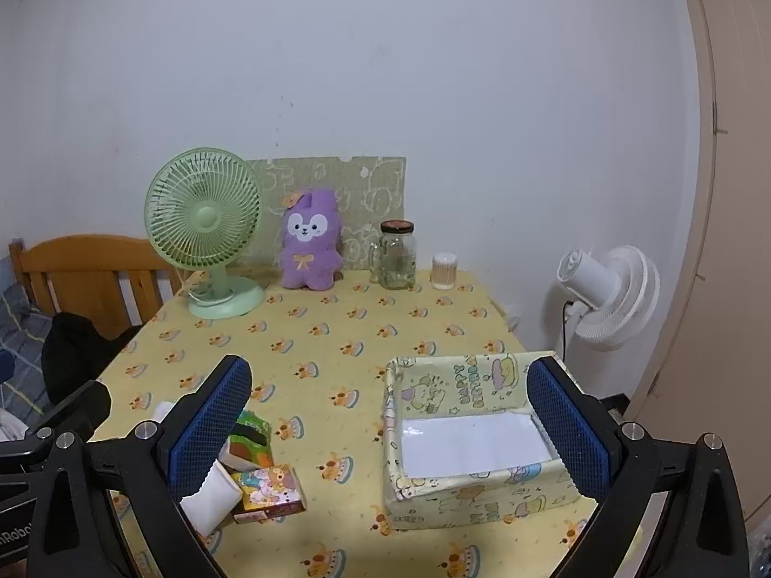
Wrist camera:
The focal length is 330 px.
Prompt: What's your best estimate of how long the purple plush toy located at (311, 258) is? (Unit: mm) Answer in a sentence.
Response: Measured along its longest side, the purple plush toy located at (311, 258) is about 221mm.

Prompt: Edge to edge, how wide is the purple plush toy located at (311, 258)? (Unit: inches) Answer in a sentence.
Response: The real-world width of the purple plush toy located at (311, 258) is close to 4.9in.

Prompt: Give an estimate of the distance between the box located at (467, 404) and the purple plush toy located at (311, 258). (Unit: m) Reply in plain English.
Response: Straight-line distance, the box located at (467, 404) to the purple plush toy located at (311, 258): 0.462m.

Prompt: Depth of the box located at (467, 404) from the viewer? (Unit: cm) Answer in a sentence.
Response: The box located at (467, 404) appears at a camera distance of 35.2cm.

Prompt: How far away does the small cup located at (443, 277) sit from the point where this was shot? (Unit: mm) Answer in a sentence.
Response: The small cup located at (443, 277) lies at roughly 733mm from the camera.

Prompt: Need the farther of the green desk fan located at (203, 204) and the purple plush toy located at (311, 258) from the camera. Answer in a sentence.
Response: Of the green desk fan located at (203, 204) and the purple plush toy located at (311, 258), the one sitting further away is the purple plush toy.

